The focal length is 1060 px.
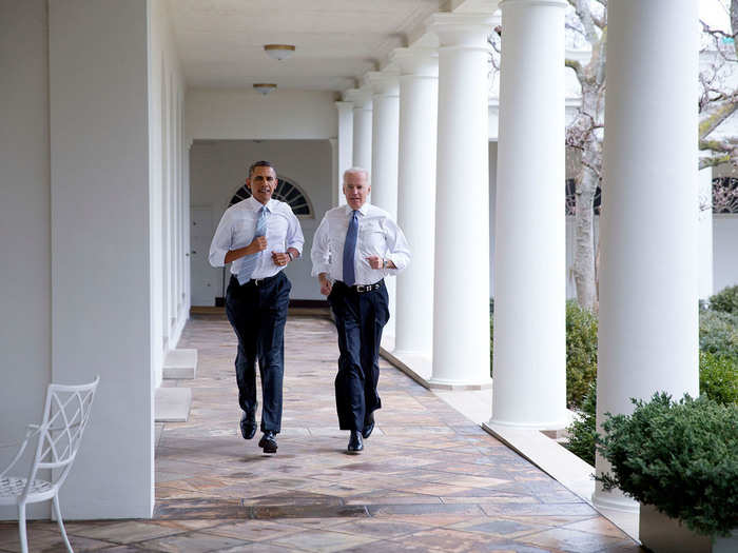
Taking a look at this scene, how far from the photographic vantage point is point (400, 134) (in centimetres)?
1222

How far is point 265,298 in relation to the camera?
22.3 ft

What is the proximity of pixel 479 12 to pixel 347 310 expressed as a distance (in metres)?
3.81

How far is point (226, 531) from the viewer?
496 cm

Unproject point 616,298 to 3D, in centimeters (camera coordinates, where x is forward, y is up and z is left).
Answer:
(523, -11, -122)

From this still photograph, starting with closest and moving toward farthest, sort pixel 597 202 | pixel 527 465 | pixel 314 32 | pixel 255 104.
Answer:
1. pixel 527 465
2. pixel 314 32
3. pixel 255 104
4. pixel 597 202

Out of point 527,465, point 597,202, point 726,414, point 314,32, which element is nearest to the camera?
point 726,414

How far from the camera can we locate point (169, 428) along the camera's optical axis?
7.77m

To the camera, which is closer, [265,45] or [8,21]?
[8,21]

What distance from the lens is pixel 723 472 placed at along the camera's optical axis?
13.2 ft

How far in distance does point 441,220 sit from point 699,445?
584 cm

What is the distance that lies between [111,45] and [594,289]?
11.0 meters

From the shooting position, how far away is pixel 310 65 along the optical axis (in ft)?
50.5

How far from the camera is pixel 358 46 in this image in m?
13.4

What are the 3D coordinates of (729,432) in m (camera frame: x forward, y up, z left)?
(4.38, -0.65, -1.49)

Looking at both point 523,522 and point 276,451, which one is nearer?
point 523,522

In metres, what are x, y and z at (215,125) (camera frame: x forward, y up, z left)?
(18.66, 2.65, 2.70)

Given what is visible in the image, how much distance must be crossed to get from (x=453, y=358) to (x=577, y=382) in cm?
160

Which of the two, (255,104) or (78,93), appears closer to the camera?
(78,93)

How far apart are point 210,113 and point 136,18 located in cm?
1380

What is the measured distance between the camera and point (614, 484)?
15.4ft

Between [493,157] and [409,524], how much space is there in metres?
18.9

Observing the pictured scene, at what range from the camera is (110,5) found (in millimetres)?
4977
